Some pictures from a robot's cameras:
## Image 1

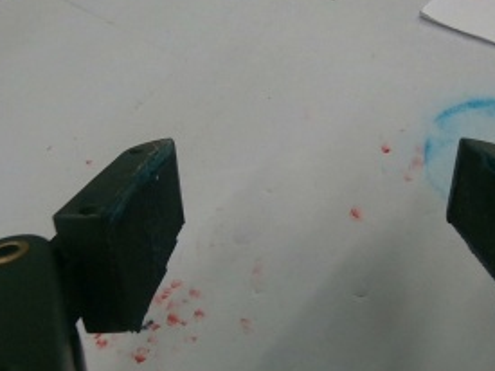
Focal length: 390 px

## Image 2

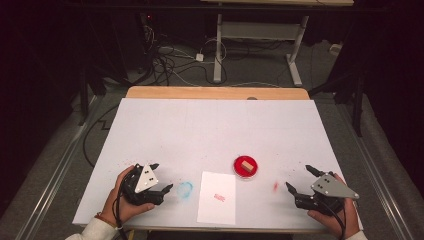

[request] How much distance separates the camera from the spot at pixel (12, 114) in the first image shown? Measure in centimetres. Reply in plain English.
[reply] In camera coordinates, the spot at pixel (12, 114) in the first image shown has a depth of 25.1 centimeters.
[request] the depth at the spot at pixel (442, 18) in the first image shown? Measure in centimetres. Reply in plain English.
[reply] Along the camera's viewing axis, the spot at pixel (442, 18) in the first image shown is 16.8 centimeters out.
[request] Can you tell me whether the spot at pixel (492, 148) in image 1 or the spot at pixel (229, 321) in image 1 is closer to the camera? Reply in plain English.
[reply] Looking at the spot at pixel (492, 148) in image 1 and the spot at pixel (229, 321) in image 1, what sits nearer the lens is the spot at pixel (492, 148) in image 1.
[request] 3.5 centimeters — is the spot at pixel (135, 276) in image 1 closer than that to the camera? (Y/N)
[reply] N.
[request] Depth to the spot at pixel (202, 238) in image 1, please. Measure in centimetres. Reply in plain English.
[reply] The picture puts the spot at pixel (202, 238) in image 1 at a depth of 15.9 centimeters.
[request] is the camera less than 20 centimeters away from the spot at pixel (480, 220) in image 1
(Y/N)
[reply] Y.
